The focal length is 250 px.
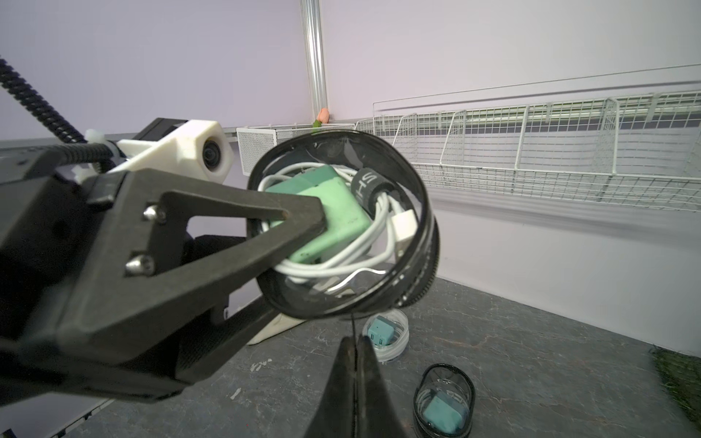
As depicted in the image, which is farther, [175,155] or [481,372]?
[481,372]

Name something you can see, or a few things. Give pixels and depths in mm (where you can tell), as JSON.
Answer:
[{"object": "round black-rimmed clear case", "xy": [383, 283]}, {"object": "white-rimmed case", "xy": [398, 347], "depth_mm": 447}, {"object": "coiled white cable", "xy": [381, 227]}, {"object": "mint-green charger block", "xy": [338, 212], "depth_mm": 109}]

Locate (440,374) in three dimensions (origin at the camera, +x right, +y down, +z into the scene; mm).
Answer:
(140, 239, 388)

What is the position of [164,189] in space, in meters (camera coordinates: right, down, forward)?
(-0.068, -0.008, 0.089)

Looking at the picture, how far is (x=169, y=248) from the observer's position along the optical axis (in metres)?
0.09

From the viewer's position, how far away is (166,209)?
0.09 metres

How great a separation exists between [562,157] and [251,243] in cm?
57.1

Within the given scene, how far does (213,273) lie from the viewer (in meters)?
0.08

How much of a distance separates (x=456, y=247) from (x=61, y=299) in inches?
26.31

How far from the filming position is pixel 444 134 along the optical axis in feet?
1.87

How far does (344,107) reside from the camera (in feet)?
2.34

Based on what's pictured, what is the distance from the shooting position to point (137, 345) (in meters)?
0.07

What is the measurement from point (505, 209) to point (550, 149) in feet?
0.45

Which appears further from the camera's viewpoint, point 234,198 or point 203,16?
point 203,16

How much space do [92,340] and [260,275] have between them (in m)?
0.04

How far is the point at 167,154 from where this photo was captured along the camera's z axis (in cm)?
12.0

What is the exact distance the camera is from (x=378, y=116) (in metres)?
0.64
